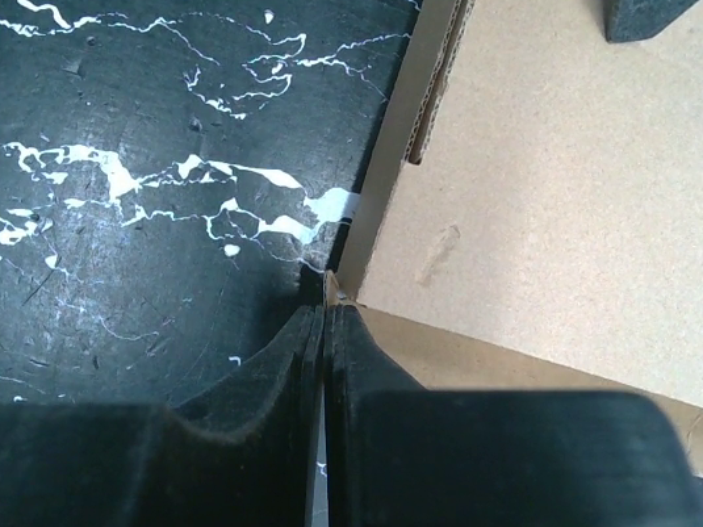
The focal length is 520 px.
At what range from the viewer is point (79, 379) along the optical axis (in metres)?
0.16

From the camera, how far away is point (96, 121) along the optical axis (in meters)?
0.15

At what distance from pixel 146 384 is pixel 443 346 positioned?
92mm

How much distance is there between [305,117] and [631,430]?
0.14m

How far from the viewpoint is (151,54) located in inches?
5.92

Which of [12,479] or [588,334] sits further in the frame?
[588,334]

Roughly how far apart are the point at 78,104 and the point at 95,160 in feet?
0.05

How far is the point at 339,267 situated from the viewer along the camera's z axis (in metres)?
0.17

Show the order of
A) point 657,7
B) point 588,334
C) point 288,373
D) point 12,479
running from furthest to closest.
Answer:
point 588,334
point 657,7
point 288,373
point 12,479

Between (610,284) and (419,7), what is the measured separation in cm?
10.6

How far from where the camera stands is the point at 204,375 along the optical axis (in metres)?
0.16

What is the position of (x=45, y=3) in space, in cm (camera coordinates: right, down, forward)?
(-8.6, -7.3, 14.3)

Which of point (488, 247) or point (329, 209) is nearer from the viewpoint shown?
point (488, 247)

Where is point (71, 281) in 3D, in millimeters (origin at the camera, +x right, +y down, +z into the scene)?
(-83, 5, 152)

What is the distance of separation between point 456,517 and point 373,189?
12.9 centimetres

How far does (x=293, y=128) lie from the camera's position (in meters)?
0.16

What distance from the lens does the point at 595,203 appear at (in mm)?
150

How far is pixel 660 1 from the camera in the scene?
13.3 cm

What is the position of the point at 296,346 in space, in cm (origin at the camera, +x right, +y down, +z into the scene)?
(-1.2, 1.7, 11.0)

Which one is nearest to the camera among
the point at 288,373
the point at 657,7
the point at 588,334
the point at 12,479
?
the point at 12,479

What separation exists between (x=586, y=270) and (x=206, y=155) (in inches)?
4.68

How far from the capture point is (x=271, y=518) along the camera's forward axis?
0.241 ft
